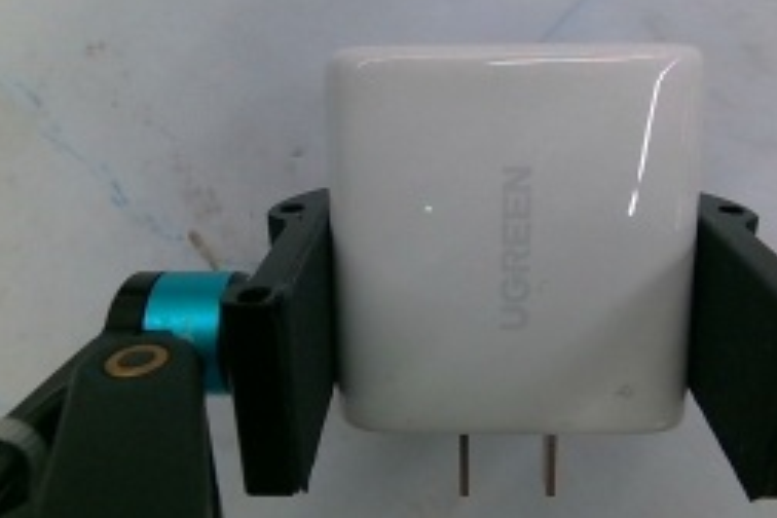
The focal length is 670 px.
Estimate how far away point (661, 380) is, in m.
0.089
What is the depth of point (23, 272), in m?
0.134
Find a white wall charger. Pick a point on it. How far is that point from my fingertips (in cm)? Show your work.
Where the fingertips would meet: pixel (501, 278), depth ≈ 11.4 cm
White wall charger: pixel (513, 149), depth ≈ 8.4 cm
Ahead = object depth - fingertip depth = 8.4 - 11.4 = -3.0 cm
Right of the fingertips ≈ -0.1 cm
Down from the fingertips ≈ -1.8 cm
Distance = √(ahead² + right² + down²) = √((-3.0)² + (-0.1)² + (-1.8)²) = 3.5 cm
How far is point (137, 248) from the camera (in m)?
0.133
